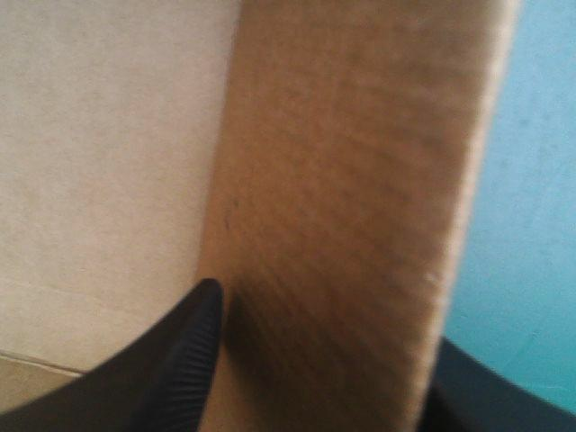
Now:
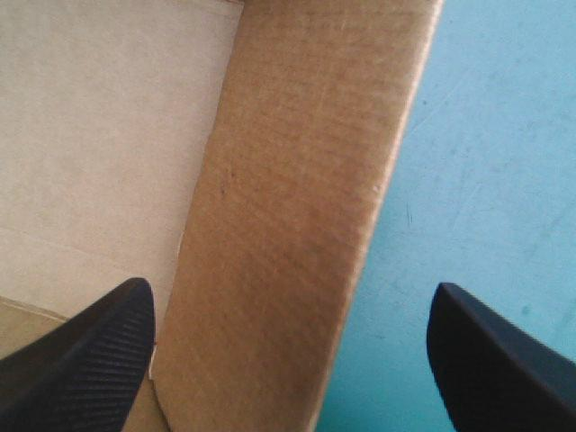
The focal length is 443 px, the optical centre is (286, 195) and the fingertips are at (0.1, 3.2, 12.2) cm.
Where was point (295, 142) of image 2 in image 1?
[300, 169]
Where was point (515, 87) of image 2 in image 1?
out of view
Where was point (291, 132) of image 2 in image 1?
[294, 152]
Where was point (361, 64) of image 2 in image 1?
[387, 33]
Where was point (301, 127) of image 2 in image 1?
[306, 145]
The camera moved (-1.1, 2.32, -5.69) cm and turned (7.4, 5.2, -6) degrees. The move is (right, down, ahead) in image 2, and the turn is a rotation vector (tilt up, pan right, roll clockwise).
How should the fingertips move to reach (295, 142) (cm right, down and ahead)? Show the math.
Same point in image 1: (300, 169)
Lens distortion: small
With the camera's turn undone = (300, 169) rotated by (-7.4, -5.2, 6) degrees = (259, 226)
Parallax in y = 226 − 142 = 84 px
Pixels from centre = 226 − 195 = 31 px
Depth = (focal length × move down − pixels from centre × move ahead) ÷ parallax = (443 × 2.32 − 31 × (-5.69)) ÷ 84 = (1027.76 − (-176.39)) ÷ 84 = 1204.15 ÷ 84 = 14.3 cm
Right of the camera = (x − centre x) × depth ÷ focal length = (295 − 286) × 14.3 ÷ 443 = 0.3 cm
Down from the camera = (y − centre y) × depth ÷ focal length = (142 − 195) × 14.3 ÷ 443 = -1.7 cm
From the fingertips = (right, down, depth) − fingertips = (0.3, -1.7, 14.3) − (0.1, 3.2, 12.2) = (0.2, -4.9, 2.1) cm
Between the fingers? no
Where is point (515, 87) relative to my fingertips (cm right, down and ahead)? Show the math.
Same point in image 1: out of view, so can't triangulate
Depth by eye ≈ 21.2 cm
Right of the camera ≈ 10.8 cm
Down from the camera ≈ -5.1 cm
From the fingertips = (right, down, depth) − fingertips = (10.8, -5.1, 21.2) − (0.1, 3.2, 12.2) = (10.7, -8.3, 9.0) cm
Between the fingers? no
